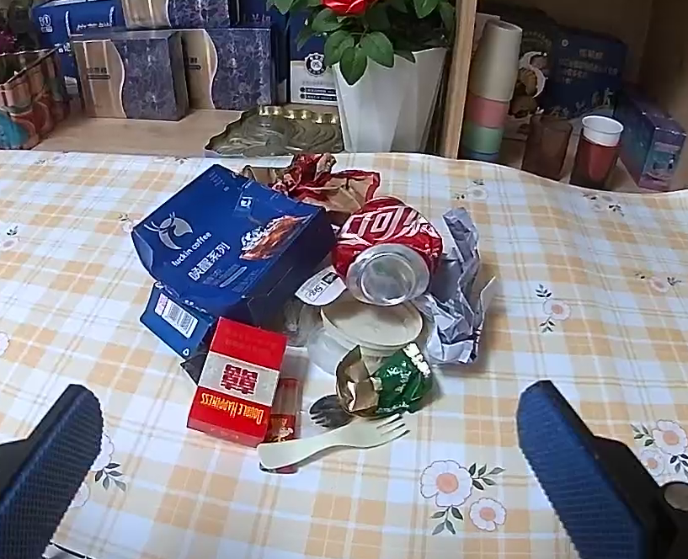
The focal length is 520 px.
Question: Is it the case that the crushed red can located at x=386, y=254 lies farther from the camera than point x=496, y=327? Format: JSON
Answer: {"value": false}

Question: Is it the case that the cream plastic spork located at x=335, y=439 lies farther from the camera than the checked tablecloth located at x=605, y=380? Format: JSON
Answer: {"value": false}

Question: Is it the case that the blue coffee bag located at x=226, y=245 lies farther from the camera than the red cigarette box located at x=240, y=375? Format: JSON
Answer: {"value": true}

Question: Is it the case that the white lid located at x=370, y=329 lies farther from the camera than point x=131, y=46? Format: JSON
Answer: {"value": false}

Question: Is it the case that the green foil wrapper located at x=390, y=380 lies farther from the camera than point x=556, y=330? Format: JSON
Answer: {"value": false}

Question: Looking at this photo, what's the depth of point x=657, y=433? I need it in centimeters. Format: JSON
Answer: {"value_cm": 38.2}

